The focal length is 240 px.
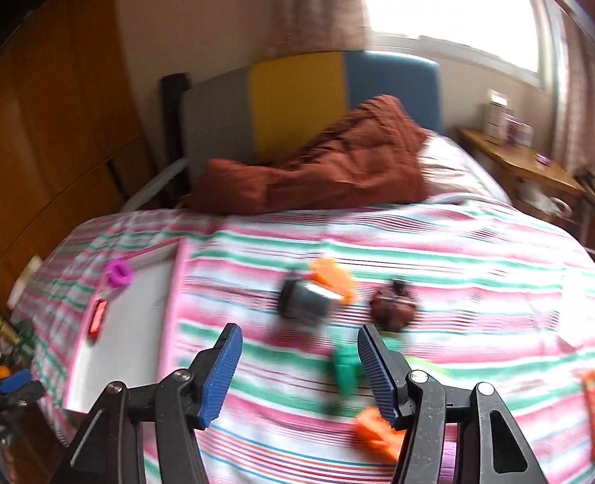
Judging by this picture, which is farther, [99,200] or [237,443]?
[99,200]

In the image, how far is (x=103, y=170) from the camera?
0.976 m

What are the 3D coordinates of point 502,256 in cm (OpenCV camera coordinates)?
(33.7, 1.4, 29.3)

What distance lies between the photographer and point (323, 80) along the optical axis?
0.763 m

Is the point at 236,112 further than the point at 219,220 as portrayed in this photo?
Yes

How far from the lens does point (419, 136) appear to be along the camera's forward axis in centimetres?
55.5

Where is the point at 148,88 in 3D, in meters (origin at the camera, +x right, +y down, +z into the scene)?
(-0.911, -0.975, 1.067)

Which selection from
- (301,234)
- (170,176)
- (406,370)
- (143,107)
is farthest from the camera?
(143,107)

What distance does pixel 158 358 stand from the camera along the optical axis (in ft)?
0.768

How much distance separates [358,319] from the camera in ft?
0.858

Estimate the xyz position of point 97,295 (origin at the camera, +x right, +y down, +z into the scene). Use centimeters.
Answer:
(-34.9, 8.3, 30.7)

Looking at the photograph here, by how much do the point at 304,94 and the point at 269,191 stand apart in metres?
0.598

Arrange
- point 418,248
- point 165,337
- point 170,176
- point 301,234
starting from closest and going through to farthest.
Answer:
1. point 165,337
2. point 418,248
3. point 301,234
4. point 170,176

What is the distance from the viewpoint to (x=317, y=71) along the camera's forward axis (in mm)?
753

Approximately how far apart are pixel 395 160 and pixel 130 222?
2.193 feet

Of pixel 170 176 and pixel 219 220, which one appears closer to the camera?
pixel 219 220

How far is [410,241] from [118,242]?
0.628 metres

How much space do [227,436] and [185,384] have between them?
0.170 meters

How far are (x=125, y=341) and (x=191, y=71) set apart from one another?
1334 millimetres

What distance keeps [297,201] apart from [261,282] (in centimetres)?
17.2

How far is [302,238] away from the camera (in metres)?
0.385

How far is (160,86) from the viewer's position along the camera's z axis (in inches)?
37.15

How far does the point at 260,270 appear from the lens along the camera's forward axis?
13.37 inches
